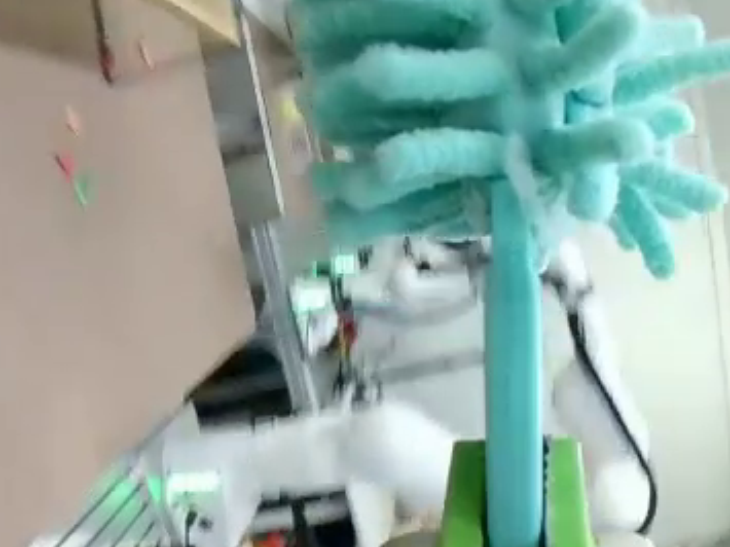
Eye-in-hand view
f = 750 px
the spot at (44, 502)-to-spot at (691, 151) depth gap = 296 cm
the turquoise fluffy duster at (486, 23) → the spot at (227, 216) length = 109 cm
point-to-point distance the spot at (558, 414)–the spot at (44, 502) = 78 cm
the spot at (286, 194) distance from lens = 213 cm
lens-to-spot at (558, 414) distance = 109 cm
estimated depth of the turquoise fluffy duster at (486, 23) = 11 cm
